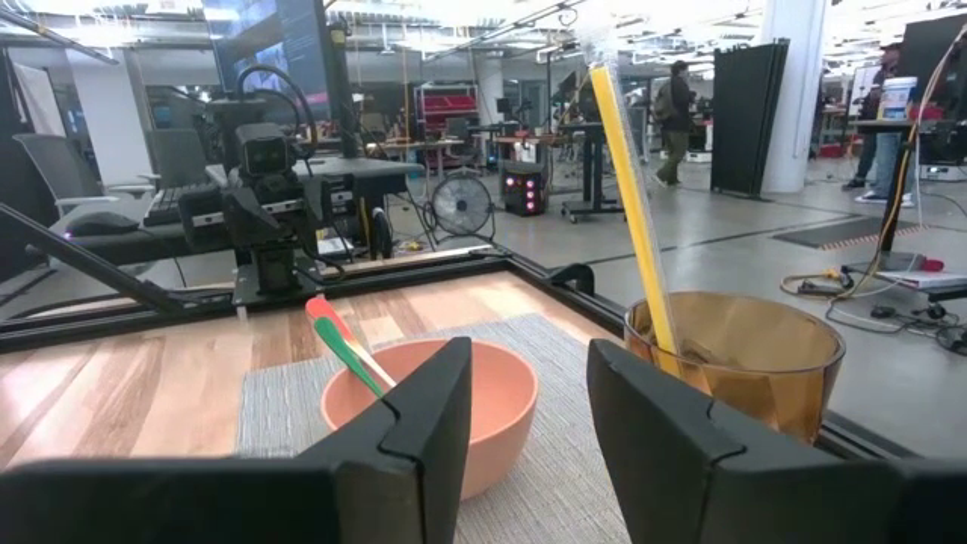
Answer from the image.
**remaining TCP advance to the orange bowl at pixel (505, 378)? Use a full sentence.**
Only counting the approach direction, the orange bowl is forward of the fingertip plane by 21.1 cm.

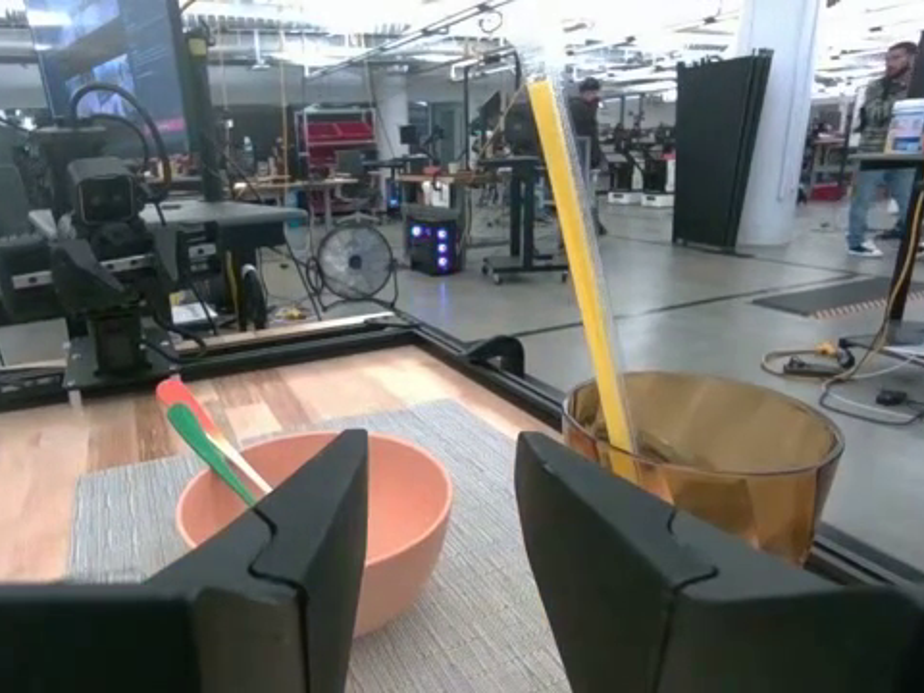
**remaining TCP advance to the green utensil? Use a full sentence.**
Only counting the approach direction, the green utensil is forward of the fingertip plane by 20.6 cm.

